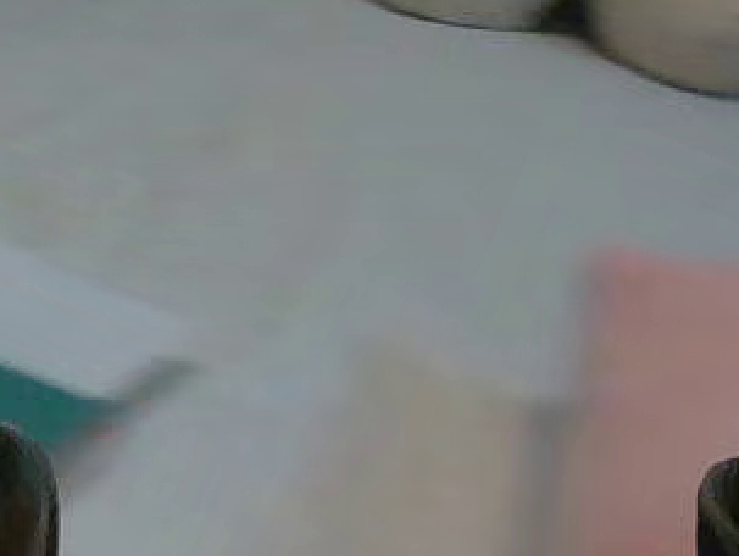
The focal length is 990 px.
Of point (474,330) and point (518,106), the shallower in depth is point (474,330).
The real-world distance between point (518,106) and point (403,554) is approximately 23 inches.
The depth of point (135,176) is 22 inches.
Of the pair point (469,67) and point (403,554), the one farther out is point (469,67).
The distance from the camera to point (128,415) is 14 inches.
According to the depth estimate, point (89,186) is 21 inches from the camera.
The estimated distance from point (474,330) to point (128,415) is 8 inches.
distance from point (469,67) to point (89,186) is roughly 18 inches
